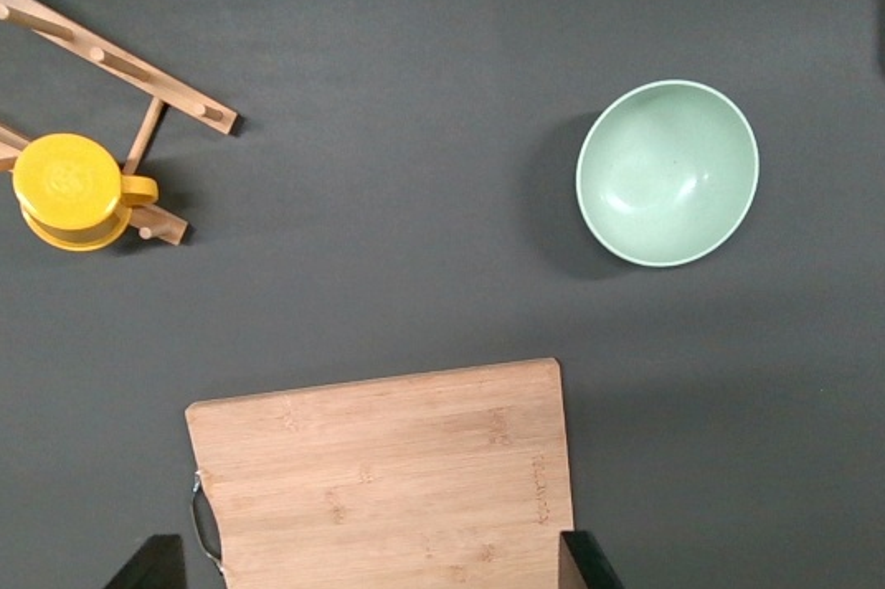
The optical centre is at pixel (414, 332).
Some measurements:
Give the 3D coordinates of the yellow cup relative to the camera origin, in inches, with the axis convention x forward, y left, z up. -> (17.2, 9.1, 3.5)
